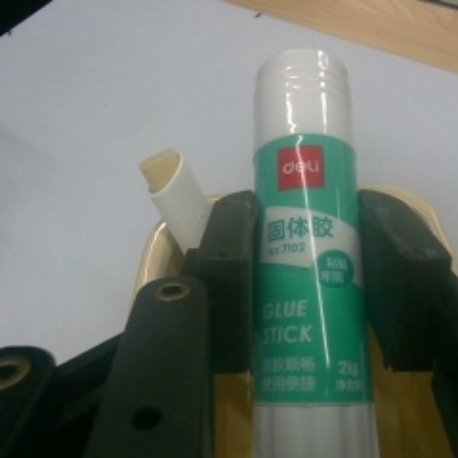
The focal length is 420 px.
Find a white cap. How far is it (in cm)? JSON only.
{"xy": [302, 86], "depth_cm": 11.3}
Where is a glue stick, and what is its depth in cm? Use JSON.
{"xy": [313, 413], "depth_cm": 8.1}
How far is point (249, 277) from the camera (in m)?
0.078
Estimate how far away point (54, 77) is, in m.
0.341
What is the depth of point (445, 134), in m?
0.265
